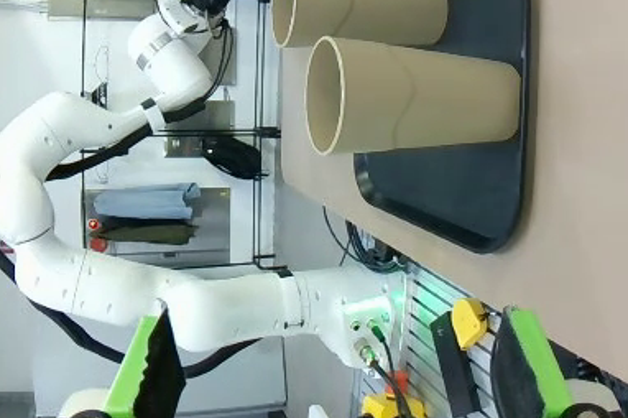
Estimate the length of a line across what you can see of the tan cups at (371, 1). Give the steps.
Real span ≈ 17.2 cm
Edges: (272, 1), (447, 1)
Span in pixels = 447 - 272 = 175 px
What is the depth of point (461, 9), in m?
0.534
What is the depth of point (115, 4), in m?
3.880
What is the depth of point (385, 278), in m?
0.982
